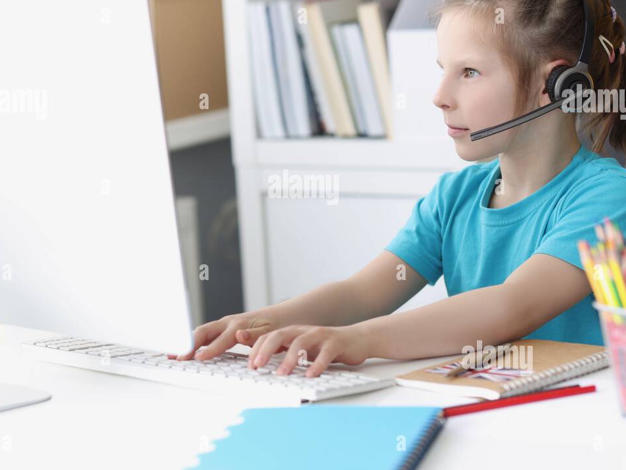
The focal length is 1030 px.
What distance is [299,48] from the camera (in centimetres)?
200

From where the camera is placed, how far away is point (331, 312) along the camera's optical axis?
120cm

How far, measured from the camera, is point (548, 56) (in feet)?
3.98

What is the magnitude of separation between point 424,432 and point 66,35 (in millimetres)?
396

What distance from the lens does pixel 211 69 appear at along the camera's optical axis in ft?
8.76

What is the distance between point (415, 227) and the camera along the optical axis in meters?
1.36

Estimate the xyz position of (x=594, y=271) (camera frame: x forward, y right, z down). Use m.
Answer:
(0.76, 0.21, 0.03)

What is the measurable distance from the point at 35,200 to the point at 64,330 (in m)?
0.11

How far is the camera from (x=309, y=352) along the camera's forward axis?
928 mm

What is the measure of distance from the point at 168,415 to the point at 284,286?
1257mm

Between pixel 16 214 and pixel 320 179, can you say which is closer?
pixel 16 214

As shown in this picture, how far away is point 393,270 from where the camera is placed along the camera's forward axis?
1321 millimetres

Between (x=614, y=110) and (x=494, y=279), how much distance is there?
0.83ft

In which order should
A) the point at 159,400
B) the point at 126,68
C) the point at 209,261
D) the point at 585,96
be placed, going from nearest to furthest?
the point at 126,68, the point at 159,400, the point at 585,96, the point at 209,261

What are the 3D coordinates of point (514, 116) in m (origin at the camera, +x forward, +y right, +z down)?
(1.21, 0.24, -0.14)

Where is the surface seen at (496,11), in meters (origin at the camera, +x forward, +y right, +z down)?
(1.21, 0.22, -0.26)

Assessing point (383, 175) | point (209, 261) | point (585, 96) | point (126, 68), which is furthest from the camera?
point (209, 261)

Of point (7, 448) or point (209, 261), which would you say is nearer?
point (7, 448)

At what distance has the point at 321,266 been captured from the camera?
2.05 metres

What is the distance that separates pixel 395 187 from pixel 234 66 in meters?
0.41

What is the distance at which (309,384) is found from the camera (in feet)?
2.86

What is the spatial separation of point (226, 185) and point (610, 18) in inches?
68.2

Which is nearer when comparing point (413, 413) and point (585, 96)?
point (413, 413)
